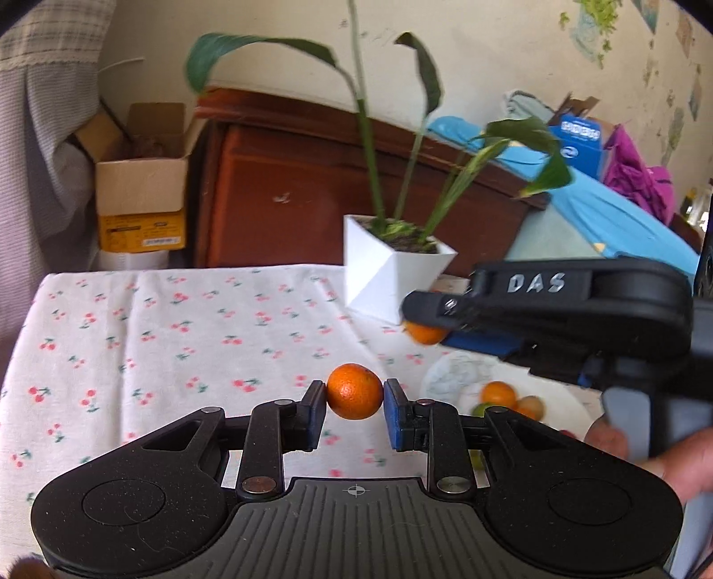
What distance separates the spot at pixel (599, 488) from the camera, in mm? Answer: 48 millimetres.
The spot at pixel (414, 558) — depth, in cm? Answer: 4.1 centimetres.
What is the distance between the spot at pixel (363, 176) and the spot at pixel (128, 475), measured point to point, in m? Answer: 0.317 metres.
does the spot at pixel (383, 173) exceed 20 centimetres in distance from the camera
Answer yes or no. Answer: Yes.
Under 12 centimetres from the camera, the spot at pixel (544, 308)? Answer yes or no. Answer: Yes.
